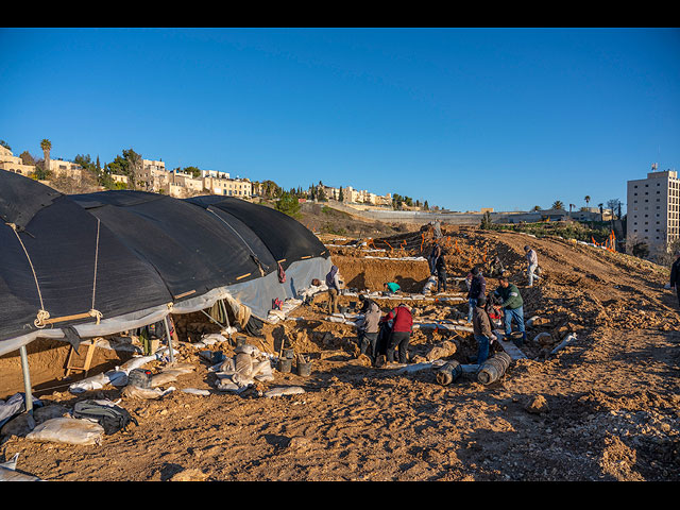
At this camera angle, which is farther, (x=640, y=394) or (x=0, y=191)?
(x=0, y=191)

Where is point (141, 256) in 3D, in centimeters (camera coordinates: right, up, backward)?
(-364, -3, -716)

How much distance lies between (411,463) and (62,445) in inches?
141

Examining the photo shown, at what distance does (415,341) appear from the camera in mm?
9508

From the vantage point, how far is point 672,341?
7.20 m

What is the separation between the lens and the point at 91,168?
57.8 meters

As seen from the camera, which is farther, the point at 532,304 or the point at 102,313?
the point at 532,304

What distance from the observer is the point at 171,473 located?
3557 millimetres

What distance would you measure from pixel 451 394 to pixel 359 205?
70.1 m

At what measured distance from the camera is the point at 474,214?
63.7 meters

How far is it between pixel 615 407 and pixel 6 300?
7.54 metres

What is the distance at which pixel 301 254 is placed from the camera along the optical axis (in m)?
13.5

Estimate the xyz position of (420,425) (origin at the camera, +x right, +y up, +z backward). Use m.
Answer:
(0.94, -2.01, -4.59)

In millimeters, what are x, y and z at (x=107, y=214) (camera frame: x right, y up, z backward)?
(-4780, 842, -8016)

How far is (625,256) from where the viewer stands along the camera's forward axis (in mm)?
22875

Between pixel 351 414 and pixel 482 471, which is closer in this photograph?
pixel 482 471

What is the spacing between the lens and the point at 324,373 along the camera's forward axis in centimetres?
746

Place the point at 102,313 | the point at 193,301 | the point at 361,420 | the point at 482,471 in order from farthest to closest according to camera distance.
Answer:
the point at 193,301
the point at 102,313
the point at 361,420
the point at 482,471

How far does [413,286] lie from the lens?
51.3 ft

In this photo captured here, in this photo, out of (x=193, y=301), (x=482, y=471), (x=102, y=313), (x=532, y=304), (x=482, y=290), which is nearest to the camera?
(x=482, y=471)

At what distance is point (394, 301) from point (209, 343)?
652cm

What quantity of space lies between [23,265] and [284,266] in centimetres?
710

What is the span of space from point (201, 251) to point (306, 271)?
547 centimetres
